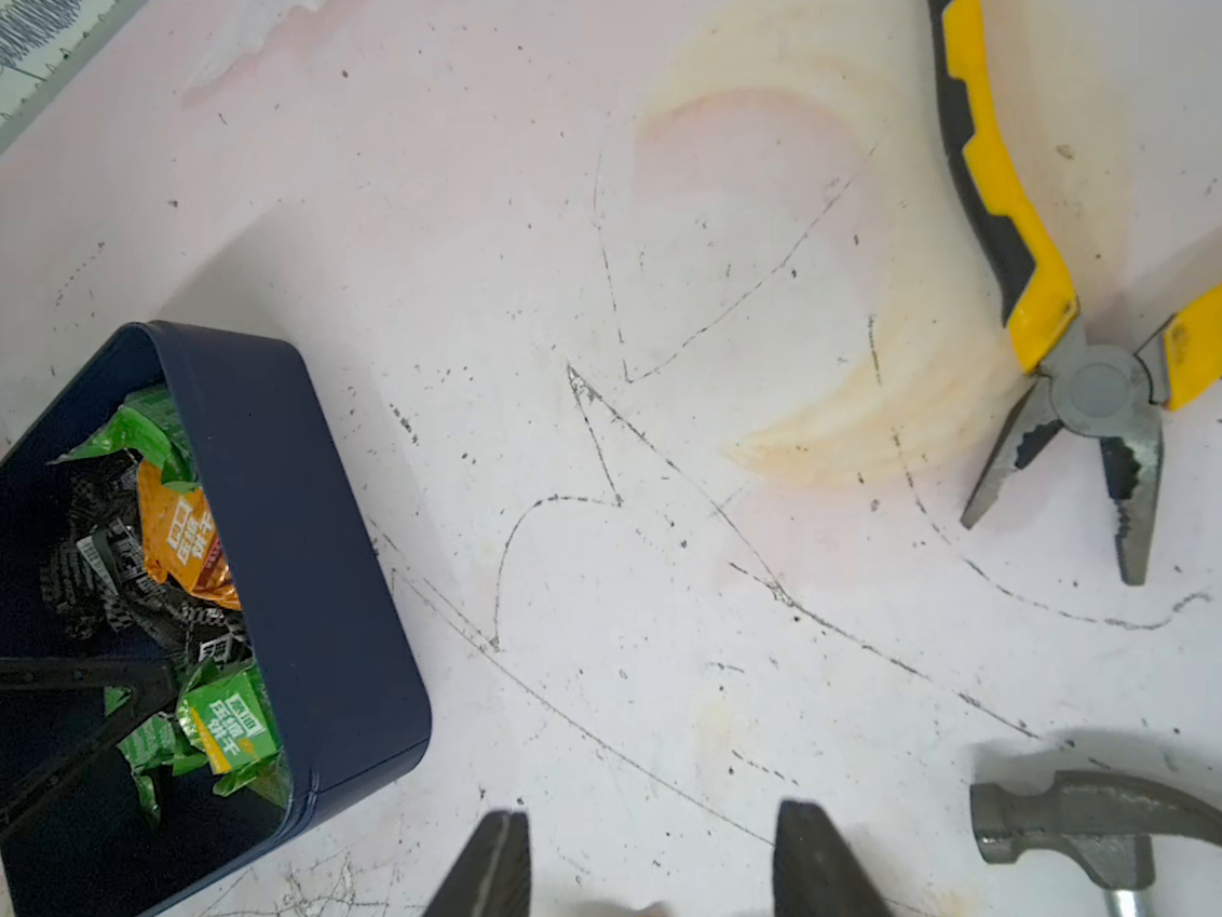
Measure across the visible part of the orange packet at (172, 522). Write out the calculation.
True size ≈ 5.5 cm
Opposite edges: (154, 465), (196, 596)
Size in the image = √((196 − 154)² + (596 − 465)²) = 138 px
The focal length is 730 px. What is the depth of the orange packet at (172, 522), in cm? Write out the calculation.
Distance = focal length × true size ÷ size in the image = 730 × 5.5 ÷ 138 = 29.1 cm
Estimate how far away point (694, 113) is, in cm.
24.0
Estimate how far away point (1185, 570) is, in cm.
17.9
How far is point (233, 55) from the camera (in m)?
0.343
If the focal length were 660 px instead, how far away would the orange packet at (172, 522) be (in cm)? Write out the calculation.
Distance = focal length × true size ÷ size in the image = 660 × 5.5 ÷ 138 = 26.3 cm
